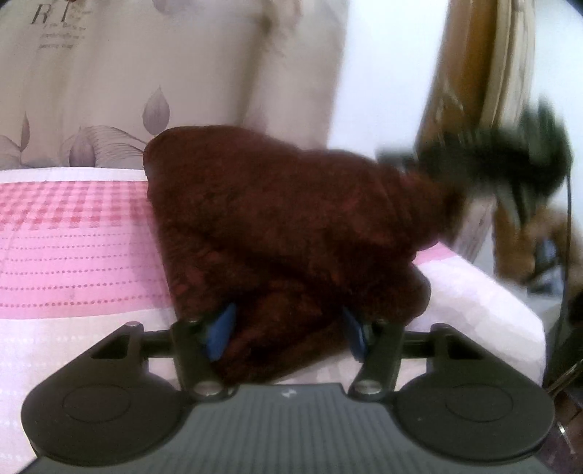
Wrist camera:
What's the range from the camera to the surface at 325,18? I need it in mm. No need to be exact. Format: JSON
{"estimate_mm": 445}
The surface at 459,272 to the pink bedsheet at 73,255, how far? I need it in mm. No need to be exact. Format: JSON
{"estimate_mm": 549}
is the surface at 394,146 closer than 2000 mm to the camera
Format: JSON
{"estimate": true}
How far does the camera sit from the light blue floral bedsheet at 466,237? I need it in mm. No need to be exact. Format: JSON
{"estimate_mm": null}
